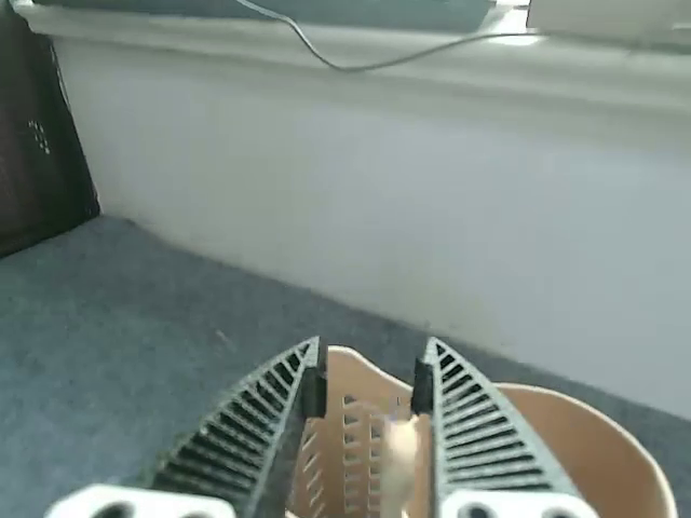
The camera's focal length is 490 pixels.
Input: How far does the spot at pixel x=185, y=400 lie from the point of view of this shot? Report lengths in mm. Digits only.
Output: 402
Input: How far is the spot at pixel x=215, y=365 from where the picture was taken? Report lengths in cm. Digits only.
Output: 43.8
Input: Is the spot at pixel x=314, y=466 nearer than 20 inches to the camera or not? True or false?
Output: true
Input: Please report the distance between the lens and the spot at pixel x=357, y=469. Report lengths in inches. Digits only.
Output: 10.3
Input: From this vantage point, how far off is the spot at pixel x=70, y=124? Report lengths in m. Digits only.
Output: 0.574
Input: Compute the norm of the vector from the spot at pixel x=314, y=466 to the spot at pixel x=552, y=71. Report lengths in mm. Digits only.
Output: 248
